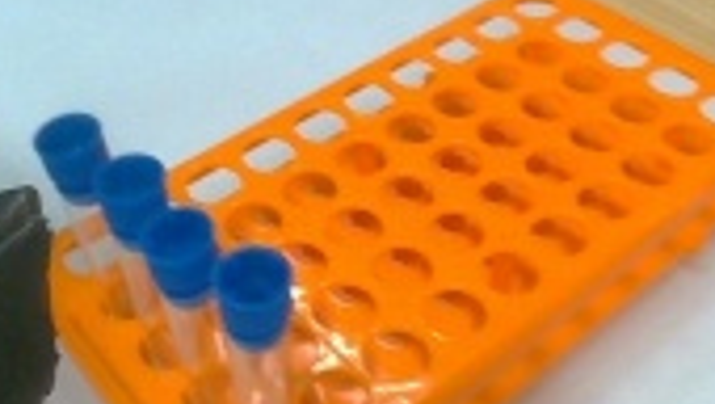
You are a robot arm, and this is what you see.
Depth-wise, point (325,225) or point (557,35): which comes first? Format: JSON
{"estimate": "point (325,225)"}
Roughly how far is point (595,393) from point (23,284) in the actual scene in centimeters? Format: JSON
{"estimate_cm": 24.6}
Find the depth of point (595,393). Use centimeters. Format: JSON
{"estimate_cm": 29.8}
point (23,284) or point (271,191) nearer to camera
Format: JSON
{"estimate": "point (23,284)"}
Let me know the depth of point (582,389). Use centimeters. Format: JSON
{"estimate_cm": 29.9}
Estimate how far from the lens point (498,10) is. Use centimeters. Format: JSON
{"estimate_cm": 37.1}
Not the pixel distance, the real one: how far is point (325,225) from point (498,10) in centimeters? Format: JSON
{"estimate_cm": 13.7}
